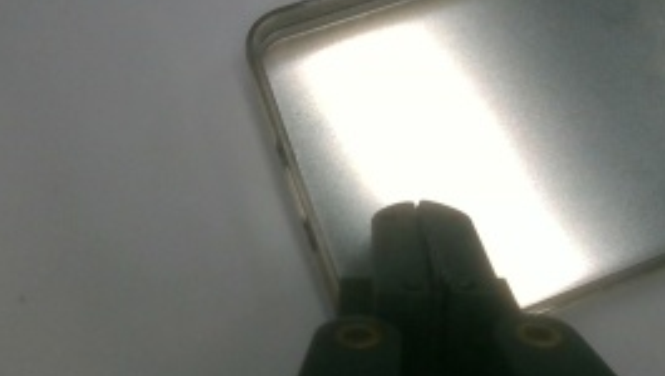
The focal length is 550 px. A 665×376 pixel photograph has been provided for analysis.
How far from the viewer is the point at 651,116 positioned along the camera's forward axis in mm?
121

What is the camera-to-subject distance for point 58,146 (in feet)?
0.409

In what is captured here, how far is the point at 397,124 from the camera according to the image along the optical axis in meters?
0.123

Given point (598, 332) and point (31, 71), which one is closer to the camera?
point (598, 332)

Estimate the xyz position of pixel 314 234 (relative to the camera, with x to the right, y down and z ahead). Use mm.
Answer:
(-3, 9, 105)

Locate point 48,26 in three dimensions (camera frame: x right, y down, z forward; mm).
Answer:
(-65, -37, 132)

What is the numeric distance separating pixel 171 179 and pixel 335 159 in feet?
0.118

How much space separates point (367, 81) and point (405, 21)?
0.70 inches

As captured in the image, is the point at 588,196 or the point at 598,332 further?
the point at 588,196

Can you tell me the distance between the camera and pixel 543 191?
118 mm

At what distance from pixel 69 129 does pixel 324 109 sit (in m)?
0.057

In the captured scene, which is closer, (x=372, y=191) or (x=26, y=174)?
(x=372, y=191)

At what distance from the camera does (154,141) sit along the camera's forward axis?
124mm

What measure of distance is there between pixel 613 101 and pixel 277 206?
3.17 inches

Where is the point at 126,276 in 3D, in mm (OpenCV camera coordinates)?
(-43, 19, 117)

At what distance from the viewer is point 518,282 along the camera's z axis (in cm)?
9.5

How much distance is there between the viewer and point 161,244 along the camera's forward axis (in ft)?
0.388

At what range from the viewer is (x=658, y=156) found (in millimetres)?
119

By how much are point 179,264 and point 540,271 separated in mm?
73

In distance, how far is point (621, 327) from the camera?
0.098 meters
